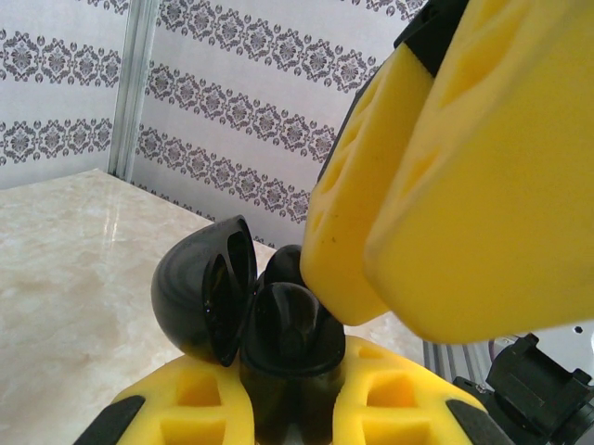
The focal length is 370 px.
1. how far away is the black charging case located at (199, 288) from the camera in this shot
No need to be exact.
6 cm.
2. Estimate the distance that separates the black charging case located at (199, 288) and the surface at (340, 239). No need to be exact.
3 cm.
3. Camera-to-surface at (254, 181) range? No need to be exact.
75 cm.
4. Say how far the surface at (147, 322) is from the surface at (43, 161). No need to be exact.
42 cm.
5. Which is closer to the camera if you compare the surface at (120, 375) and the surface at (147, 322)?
The surface at (120, 375).
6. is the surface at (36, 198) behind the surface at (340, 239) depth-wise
Yes.
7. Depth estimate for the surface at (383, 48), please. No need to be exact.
61 cm.
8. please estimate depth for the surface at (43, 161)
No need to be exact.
64 cm.
